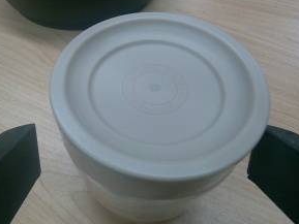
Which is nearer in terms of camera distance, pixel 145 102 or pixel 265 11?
pixel 145 102

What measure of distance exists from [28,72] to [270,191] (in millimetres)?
199

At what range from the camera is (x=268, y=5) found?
0.275m

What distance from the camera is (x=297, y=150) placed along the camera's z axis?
0.243ft

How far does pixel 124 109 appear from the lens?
0.270 ft

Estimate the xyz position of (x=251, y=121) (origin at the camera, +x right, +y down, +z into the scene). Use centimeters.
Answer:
(3.2, 0.3, 7.6)

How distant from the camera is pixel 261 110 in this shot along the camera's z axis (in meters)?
0.078

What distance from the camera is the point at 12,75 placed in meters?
0.191

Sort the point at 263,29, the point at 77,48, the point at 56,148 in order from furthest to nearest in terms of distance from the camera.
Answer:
1. the point at 263,29
2. the point at 56,148
3. the point at 77,48

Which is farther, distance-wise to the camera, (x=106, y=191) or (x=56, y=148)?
(x=56, y=148)

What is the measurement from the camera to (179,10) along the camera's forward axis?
0.856 feet

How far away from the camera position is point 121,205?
3.67 inches

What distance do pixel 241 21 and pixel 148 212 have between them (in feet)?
0.760

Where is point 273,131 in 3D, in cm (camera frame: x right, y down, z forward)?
(4.2, 0.7, 8.2)

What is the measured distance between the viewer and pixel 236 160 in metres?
0.068

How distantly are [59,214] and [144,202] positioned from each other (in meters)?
0.084

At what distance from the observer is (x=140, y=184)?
0.066 meters

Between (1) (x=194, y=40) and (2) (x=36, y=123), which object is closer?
(1) (x=194, y=40)

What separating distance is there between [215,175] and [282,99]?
16.1 centimetres

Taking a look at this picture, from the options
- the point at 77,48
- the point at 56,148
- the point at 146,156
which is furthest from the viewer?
the point at 56,148

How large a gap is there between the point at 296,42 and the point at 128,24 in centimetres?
20.8

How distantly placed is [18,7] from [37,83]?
9.1 cm

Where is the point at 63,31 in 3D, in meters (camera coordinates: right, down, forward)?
(-0.090, -0.085, 0.229)
